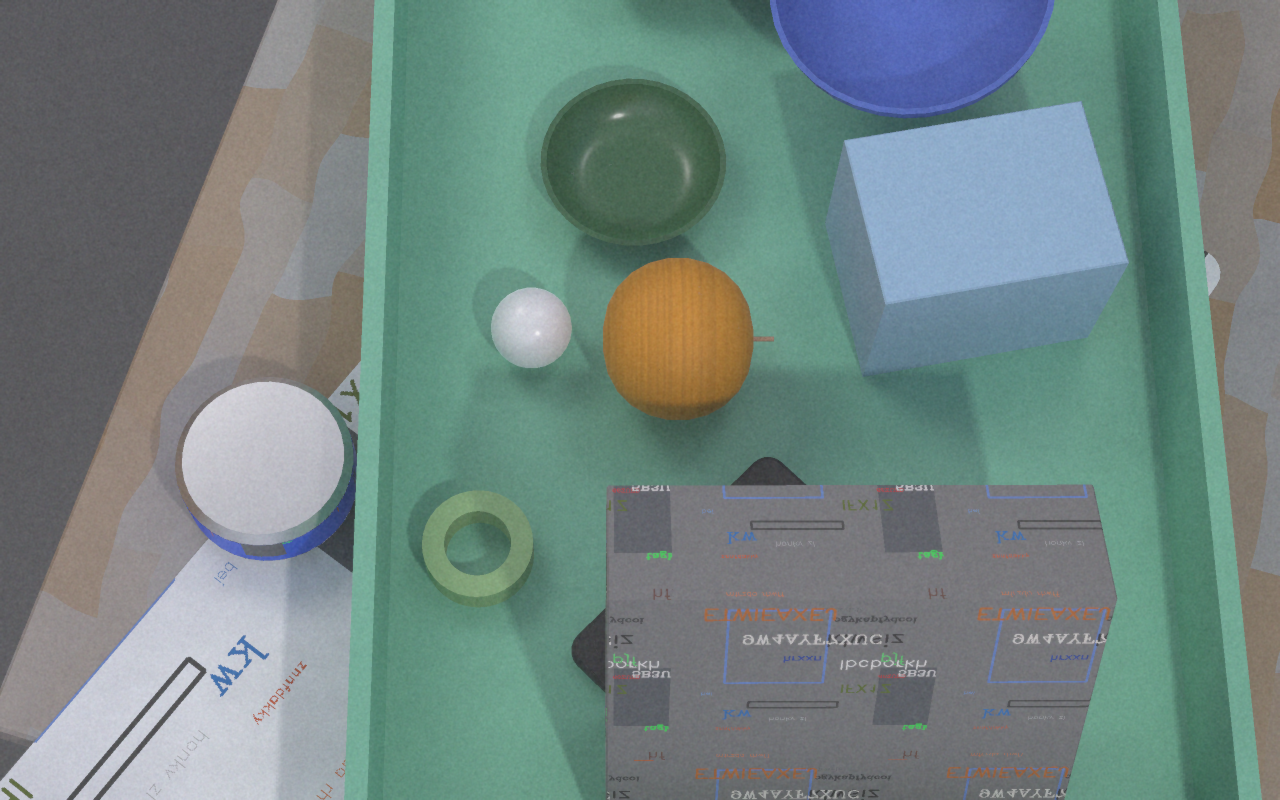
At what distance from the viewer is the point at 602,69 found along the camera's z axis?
117.4 centimetres

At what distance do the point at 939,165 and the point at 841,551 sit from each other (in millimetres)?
229

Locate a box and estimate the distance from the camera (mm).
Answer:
[973, 238], 1040 mm

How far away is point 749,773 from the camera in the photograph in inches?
38.70

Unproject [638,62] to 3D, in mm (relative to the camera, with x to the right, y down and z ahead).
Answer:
(-1, -178, 1176)

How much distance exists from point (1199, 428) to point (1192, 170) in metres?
0.132

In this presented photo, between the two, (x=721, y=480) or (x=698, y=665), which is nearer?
(x=698, y=665)

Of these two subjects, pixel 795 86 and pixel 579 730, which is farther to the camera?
pixel 795 86

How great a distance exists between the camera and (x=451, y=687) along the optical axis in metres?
1.057

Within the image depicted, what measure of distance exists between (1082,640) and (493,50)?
0.463 meters

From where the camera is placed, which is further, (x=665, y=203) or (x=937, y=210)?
(x=665, y=203)

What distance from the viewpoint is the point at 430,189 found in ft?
3.767

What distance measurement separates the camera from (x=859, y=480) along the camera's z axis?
109.7 cm

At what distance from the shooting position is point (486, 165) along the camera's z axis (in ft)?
3.784

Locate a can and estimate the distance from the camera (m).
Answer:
(267, 468), 1.060 m

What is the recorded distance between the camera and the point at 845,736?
0.964 meters

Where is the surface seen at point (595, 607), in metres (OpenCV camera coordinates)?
(-0.021, 0.100, 1.072)

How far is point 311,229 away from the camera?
1143 mm

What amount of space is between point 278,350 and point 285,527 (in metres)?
0.111
